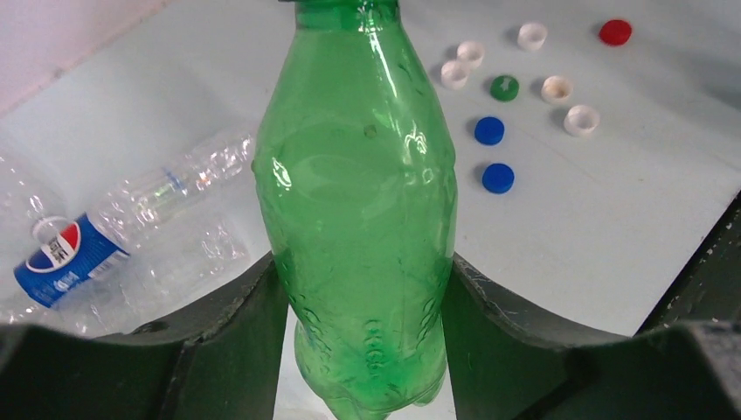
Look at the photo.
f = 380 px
Q: With a dark bar growing down from the image's top, would the blue cap seen at (x=497, y=179) stay uncovered longer than the green cap seen at (x=505, y=85)?
[A] no [B] yes
A: B
Q: Is the blue cap seen at (x=497, y=179) neither right of the centre nor in the exact middle of the photo?
[A] no [B] yes
A: A
